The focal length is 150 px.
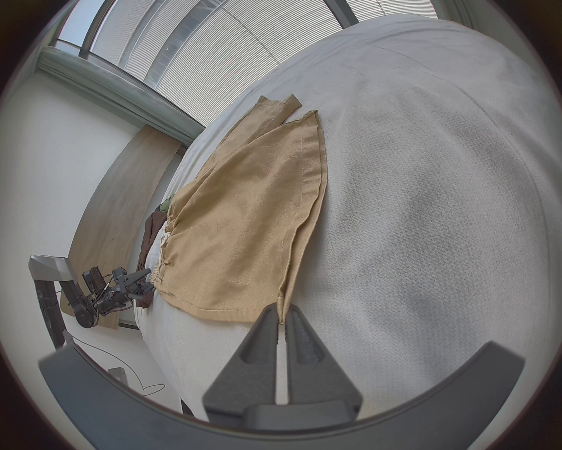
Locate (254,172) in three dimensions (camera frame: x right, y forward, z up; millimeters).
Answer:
(-34, 188, 67)

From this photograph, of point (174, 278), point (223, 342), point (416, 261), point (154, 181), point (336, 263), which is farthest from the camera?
point (154, 181)

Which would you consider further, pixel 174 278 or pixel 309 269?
pixel 174 278

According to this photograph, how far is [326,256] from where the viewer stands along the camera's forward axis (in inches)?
4.28

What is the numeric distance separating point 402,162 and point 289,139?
0.398 ft

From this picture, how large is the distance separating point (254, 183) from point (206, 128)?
1.250m

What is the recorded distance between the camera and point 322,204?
0.402 feet

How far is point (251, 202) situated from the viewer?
168 mm

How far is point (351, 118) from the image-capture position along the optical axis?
5.26 inches

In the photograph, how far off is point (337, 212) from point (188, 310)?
236 millimetres

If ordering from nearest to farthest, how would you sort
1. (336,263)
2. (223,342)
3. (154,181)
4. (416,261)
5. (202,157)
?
1. (416,261)
2. (336,263)
3. (223,342)
4. (202,157)
5. (154,181)

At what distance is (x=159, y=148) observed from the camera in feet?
3.162

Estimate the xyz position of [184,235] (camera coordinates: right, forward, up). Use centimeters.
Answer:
(-17.6, 24.8, -1.9)

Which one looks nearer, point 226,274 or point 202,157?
point 226,274

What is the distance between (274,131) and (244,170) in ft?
0.216

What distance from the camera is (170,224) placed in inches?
11.20

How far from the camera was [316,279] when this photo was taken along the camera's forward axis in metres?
0.107

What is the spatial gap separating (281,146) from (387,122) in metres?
0.117

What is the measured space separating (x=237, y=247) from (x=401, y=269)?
0.452ft

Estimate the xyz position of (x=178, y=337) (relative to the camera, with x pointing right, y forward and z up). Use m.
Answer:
(-0.184, 0.201, -0.203)

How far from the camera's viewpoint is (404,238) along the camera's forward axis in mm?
77

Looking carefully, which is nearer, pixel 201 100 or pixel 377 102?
pixel 377 102

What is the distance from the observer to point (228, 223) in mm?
184
